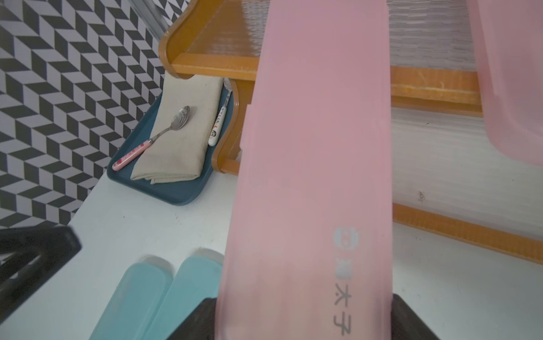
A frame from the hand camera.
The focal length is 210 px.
How far back from the lens is the point at column 383, row 158?
[A] 46 millimetres [B] 94 millimetres [C] 23 millimetres [D] 191 millimetres
B
Where along the depth axis is the point at column 130, row 187, counting from the camera?
[A] 249 millimetres [B] 397 millimetres
B
What's the range from the camera to the point at column 176, row 234?
[A] 80 millimetres [B] 161 millimetres [C] 657 millimetres [D] 325 millimetres
D
Which is nearer to the camera, would you say: the point at column 97, row 198 or the point at column 479, row 196?
[A] the point at column 479, row 196 [B] the point at column 97, row 198
A
